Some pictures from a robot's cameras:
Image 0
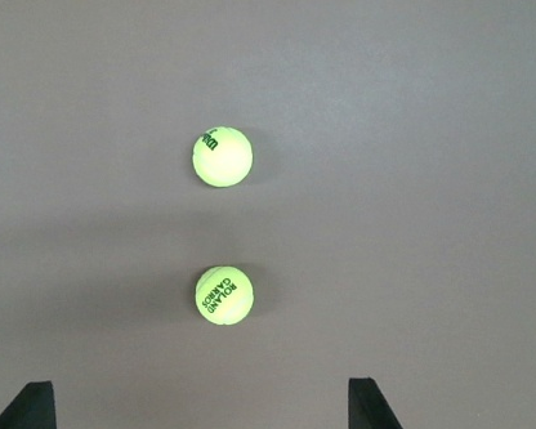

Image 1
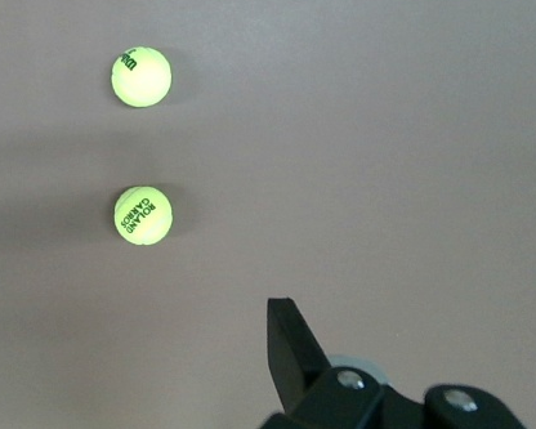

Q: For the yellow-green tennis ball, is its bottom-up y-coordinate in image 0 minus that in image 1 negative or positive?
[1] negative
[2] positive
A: [1]
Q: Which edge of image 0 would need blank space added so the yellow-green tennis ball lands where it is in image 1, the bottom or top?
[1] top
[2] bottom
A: [2]
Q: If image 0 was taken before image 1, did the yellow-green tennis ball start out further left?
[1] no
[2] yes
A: [1]
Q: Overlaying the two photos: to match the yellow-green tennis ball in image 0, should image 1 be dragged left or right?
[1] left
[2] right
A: [2]
